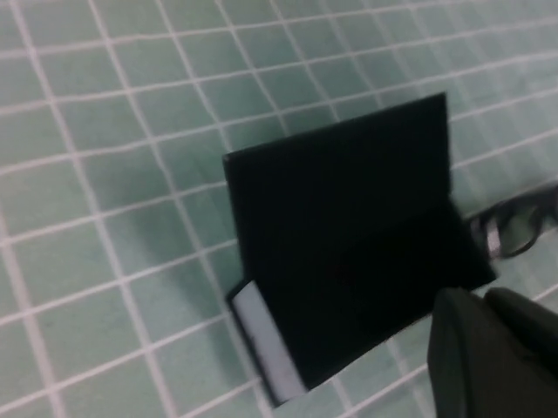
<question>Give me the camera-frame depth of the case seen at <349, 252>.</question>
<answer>305 millimeters</answer>
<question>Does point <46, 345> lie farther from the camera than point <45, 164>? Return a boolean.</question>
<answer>false</answer>
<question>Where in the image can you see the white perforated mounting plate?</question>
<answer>not in view</answer>
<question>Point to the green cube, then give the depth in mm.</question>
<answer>no green cube in view</answer>
